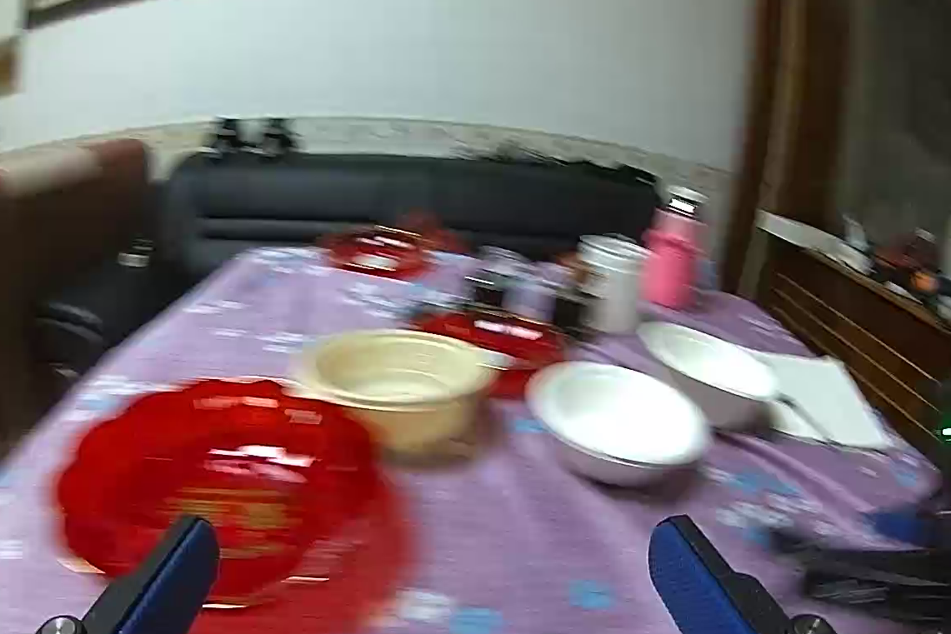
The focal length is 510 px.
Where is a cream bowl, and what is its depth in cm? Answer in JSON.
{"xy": [395, 382], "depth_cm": 44.3}
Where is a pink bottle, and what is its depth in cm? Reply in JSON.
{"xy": [674, 262], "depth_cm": 68.6}
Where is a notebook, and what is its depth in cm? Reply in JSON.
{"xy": [824, 403], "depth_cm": 46.2}
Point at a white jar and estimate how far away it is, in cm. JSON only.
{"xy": [612, 295], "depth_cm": 58.7}
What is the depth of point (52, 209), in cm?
110.5
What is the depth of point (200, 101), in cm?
159.8
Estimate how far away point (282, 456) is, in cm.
32.0
